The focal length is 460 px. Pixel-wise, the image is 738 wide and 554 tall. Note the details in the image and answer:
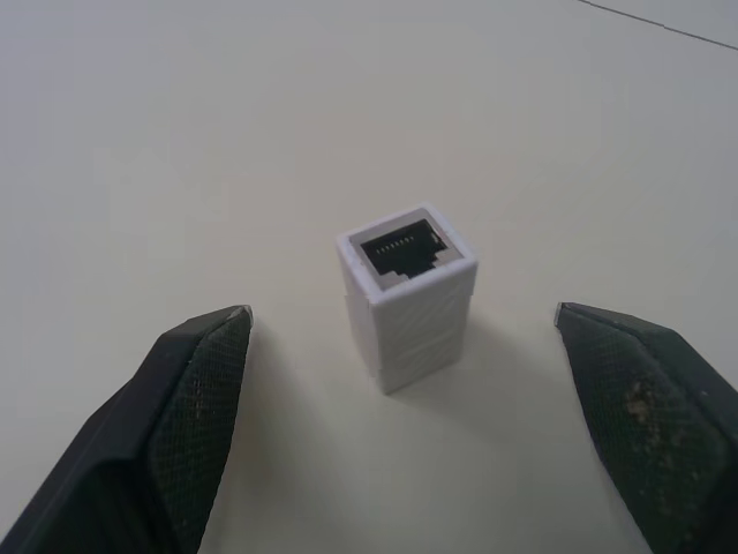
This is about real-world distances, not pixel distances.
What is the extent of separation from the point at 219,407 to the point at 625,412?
6.7cm

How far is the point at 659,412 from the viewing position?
64 mm

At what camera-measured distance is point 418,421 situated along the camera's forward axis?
92mm

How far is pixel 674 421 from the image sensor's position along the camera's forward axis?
0.061m

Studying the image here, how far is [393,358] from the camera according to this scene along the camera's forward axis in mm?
84

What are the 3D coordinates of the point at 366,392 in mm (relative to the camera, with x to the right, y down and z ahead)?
(-1, 24, 96)

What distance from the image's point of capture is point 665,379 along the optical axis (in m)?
0.063

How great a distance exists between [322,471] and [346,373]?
2.0 cm

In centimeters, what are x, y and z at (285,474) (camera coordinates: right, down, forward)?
(-1.6, 3.8, 8.7)

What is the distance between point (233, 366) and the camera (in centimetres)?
8.5

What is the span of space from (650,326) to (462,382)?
38mm

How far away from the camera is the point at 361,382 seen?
0.318ft

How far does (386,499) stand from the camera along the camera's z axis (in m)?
0.083

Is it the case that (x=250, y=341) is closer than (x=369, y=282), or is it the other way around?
(x=369, y=282)

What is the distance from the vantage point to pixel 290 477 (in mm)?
87

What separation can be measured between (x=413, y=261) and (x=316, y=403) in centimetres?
3.8

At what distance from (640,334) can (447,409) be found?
39mm

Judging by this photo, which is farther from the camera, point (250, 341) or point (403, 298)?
point (250, 341)

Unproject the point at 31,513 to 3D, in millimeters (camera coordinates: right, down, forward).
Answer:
(-40, 28, 54)

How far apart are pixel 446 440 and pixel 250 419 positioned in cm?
4.0
